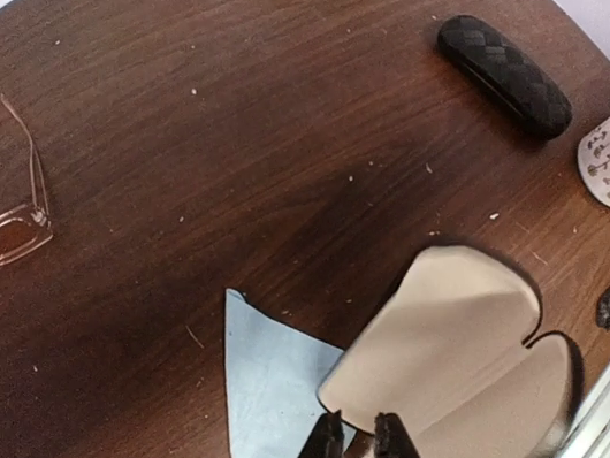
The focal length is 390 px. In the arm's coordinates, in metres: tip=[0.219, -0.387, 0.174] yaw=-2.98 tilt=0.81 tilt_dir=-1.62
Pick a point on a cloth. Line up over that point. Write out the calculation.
Cloth: pixel (277, 366)
Where the gripper would land: (305, 392)
Error right in the picture: about -0.019 m
Error up in the picture: about 0.017 m
Picture right, in the arm's axes = (cos(yaw), sin(yaw)) = (cos(-2.98), sin(-2.98)) = (-0.987, -0.161)
Picture up, in the arm's axes = (-sin(yaw), cos(yaw)) = (0.161, -0.987)
Move = error right * picture right + error up * picture up = -0.019 * (-0.987, -0.161) + 0.017 * (0.161, -0.987) = (0.021, -0.014) m
New position = tip + move = (0.219, -0.387) + (0.021, -0.014) = (0.240, -0.401) m
Distance to move = sqrt(0.021^2 + (-0.014)^2) = 0.025 m
Lined up already (within 0.02 m)? 0.025 >= 0.02, so no
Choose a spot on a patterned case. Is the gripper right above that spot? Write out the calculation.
Patterned case: pixel (481, 53)
Where the gripper would land: (305, 392)
Error right in the picture: about 0.144 m
Error up in the picture: about 0.292 m
Picture right, in the arm's axes = (cos(yaw), sin(yaw)) = (cos(-2.98), sin(-2.98)) = (-0.987, -0.161)
Picture up, in the arm's axes = (-sin(yaw), cos(yaw)) = (0.161, -0.987)
Move = error right * picture right + error up * picture up = 0.144 * (-0.987, -0.161) + 0.292 * (0.161, -0.987) = (-0.095, -0.311) m
New position = tip + move = (0.219, -0.387) + (-0.095, -0.311) = (0.124, -0.698) m
Distance to move = sqrt((-0.095)^2 + (-0.311)^2) = 0.325 m
Lined up (within 0.02 m)? 0.325 >= 0.02, so no
